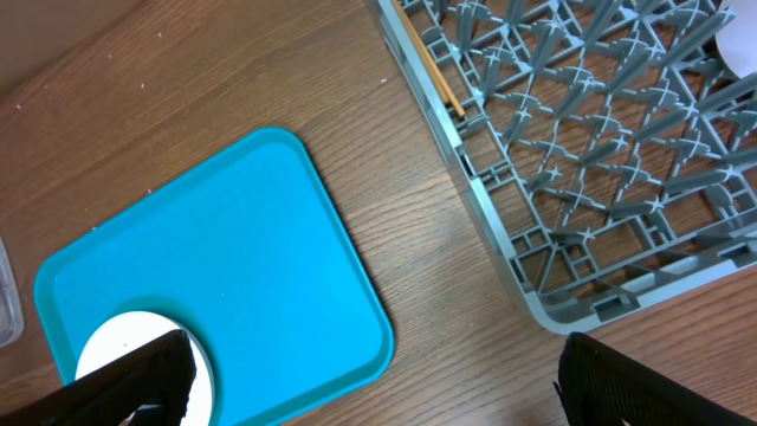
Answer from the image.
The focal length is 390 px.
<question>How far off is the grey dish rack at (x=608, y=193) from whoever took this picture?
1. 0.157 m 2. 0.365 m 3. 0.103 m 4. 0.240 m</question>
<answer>2</answer>
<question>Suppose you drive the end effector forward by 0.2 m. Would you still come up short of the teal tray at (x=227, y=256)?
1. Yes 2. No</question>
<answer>1</answer>
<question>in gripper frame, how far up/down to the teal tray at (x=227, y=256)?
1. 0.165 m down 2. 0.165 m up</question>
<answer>1</answer>
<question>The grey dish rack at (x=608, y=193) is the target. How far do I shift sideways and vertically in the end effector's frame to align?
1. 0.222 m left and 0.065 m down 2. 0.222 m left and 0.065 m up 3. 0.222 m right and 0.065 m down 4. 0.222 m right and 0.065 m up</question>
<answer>3</answer>
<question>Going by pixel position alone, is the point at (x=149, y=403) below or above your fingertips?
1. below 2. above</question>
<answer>1</answer>
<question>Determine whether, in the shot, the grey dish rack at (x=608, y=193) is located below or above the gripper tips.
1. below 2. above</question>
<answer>2</answer>
